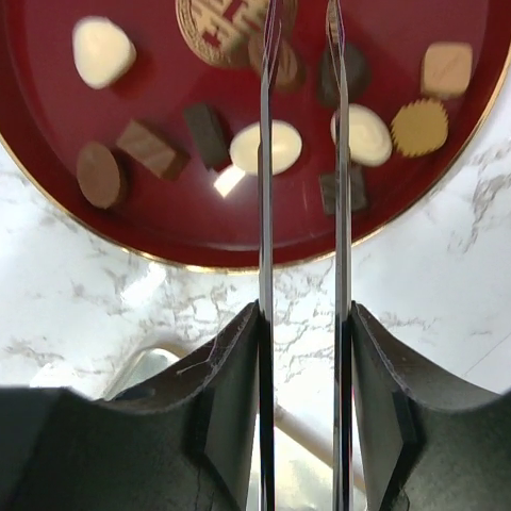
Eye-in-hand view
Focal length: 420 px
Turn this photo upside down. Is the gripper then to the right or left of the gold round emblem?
left
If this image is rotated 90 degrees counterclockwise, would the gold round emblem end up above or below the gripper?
below
